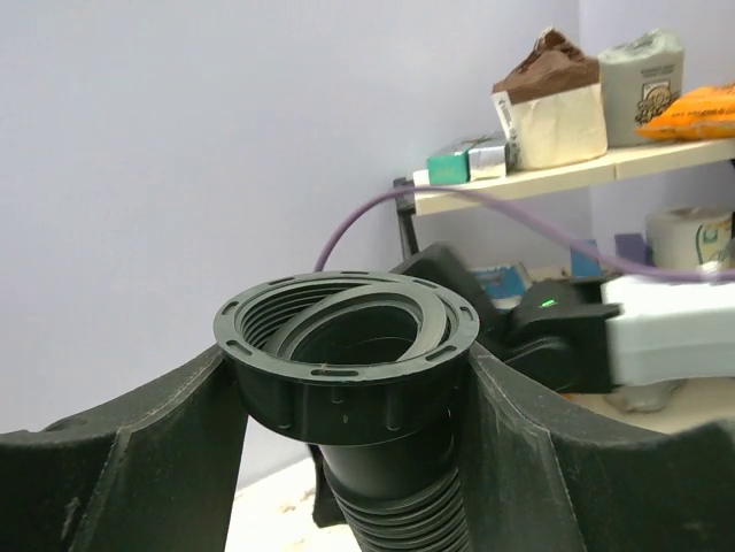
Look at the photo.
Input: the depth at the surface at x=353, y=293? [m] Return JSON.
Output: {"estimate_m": 0.141}
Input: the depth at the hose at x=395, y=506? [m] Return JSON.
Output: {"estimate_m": 0.118}
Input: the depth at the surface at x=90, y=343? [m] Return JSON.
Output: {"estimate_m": 0.634}
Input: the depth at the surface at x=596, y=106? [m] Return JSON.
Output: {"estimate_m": 0.540}
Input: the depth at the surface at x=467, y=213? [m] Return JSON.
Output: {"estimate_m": 0.838}
